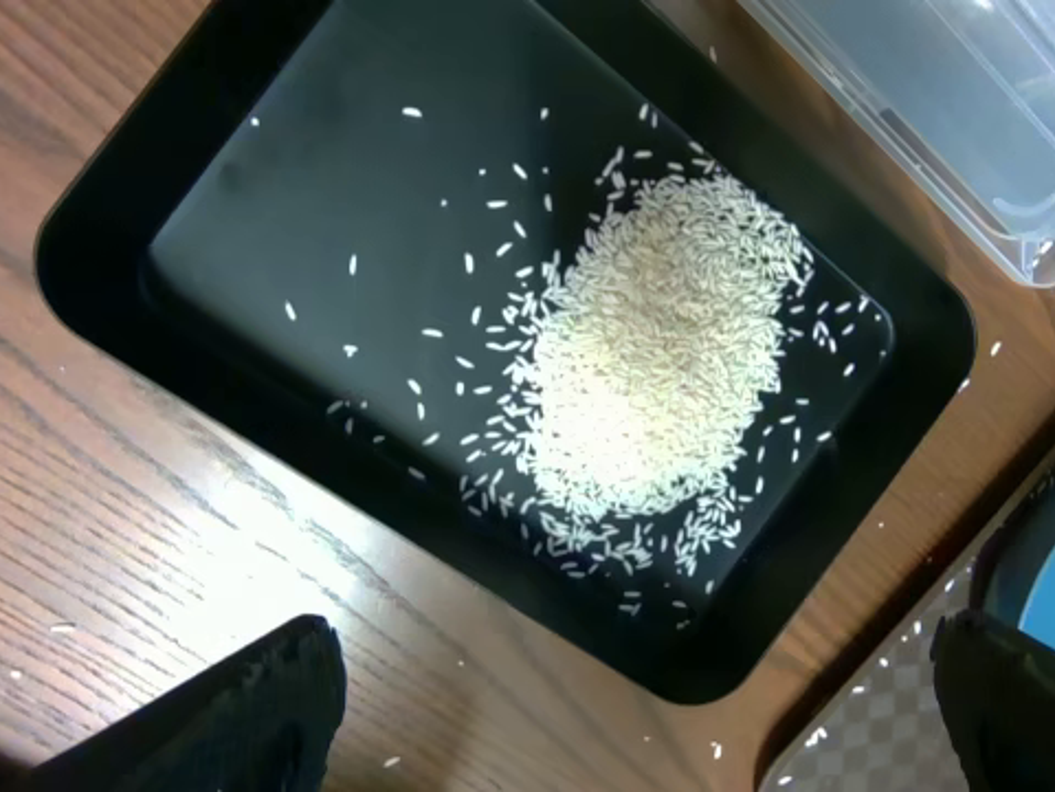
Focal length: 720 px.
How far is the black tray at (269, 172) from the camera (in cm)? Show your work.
Actual size ~ 27.7 cm
Opposite edges: (175, 53), (879, 493)
Size in pixels = sqrt((879 - 175)**2 + (493 - 53)**2) = 830 px
Distance from the camera = focal length * actual size / size in pixels = 720 * 27.7 / 830 = 24.0 cm
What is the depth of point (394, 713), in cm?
28.4
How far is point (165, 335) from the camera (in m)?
0.242
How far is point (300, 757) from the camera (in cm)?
9.1
